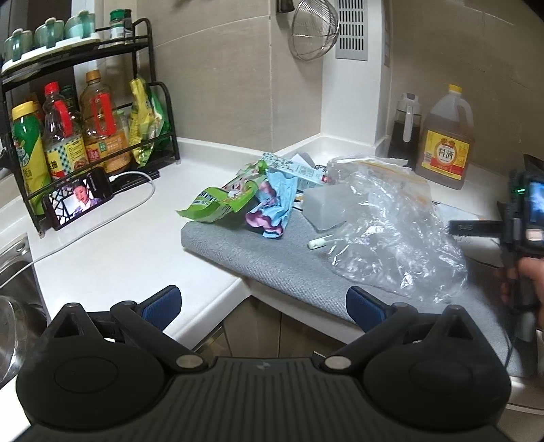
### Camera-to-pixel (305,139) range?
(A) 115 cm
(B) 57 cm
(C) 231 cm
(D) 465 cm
B

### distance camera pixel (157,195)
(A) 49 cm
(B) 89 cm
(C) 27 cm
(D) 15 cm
A

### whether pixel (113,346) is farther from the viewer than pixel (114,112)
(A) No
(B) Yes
A

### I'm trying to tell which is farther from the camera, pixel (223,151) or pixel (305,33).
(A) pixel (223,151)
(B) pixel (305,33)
A

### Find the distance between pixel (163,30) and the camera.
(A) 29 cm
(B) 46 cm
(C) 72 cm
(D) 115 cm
B

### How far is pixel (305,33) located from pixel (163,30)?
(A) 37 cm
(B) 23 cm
A

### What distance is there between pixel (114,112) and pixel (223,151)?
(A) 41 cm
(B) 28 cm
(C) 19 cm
B

